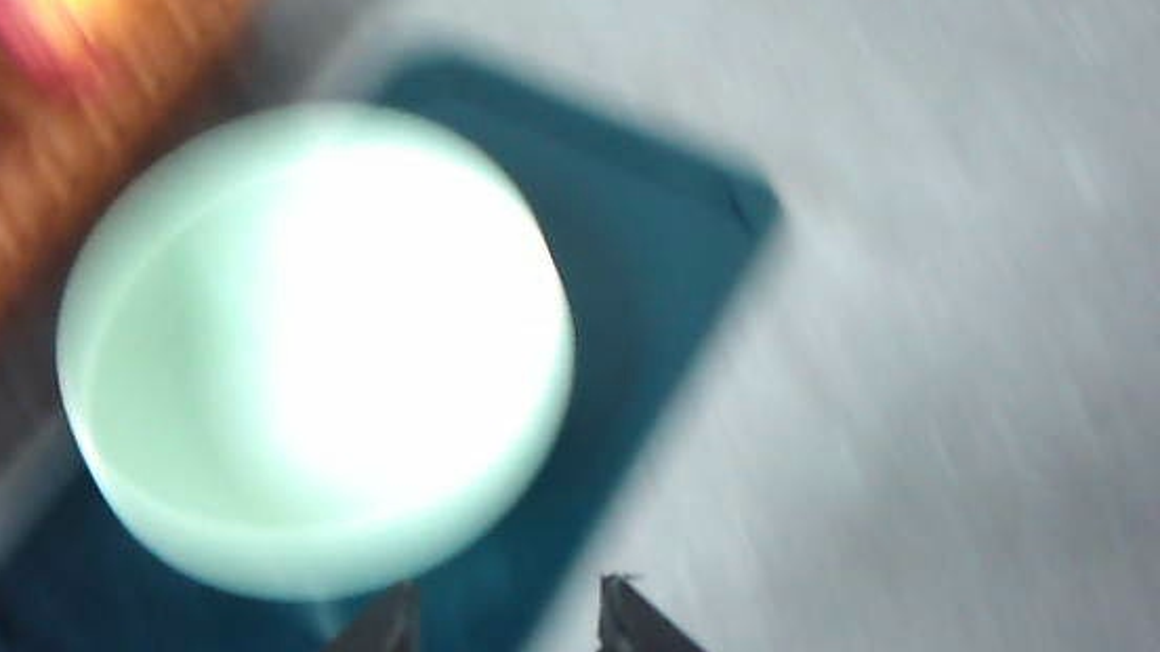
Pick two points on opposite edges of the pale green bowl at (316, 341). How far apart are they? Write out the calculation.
Real span ≈ 13.0 cm
Opposite edges: (78, 443), (550, 261)
Apparent span = √((550 - 78)² + (443 - 261)²) = 506 px
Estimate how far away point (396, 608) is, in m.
0.114
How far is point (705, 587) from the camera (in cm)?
28.0
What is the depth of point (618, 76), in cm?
34.6
